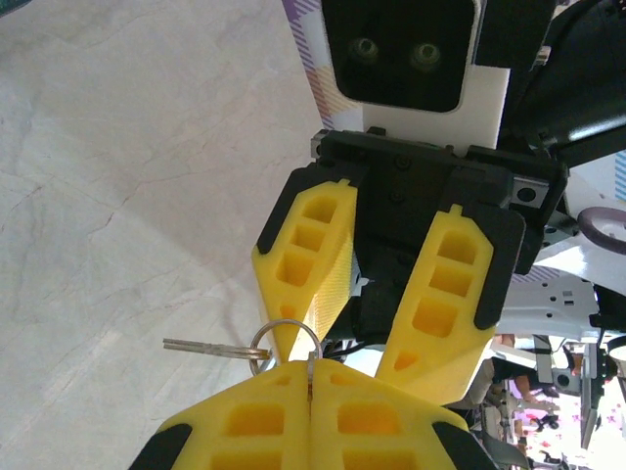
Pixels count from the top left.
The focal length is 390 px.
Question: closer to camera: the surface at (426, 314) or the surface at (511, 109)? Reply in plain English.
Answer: Weighing the surface at (426, 314) against the surface at (511, 109) for camera distance, the nearer is the surface at (426, 314).

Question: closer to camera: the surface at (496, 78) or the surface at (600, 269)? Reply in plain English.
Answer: Weighing the surface at (496, 78) against the surface at (600, 269) for camera distance, the nearer is the surface at (496, 78).

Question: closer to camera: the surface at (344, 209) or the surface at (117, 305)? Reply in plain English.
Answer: Weighing the surface at (344, 209) against the surface at (117, 305) for camera distance, the nearer is the surface at (344, 209).

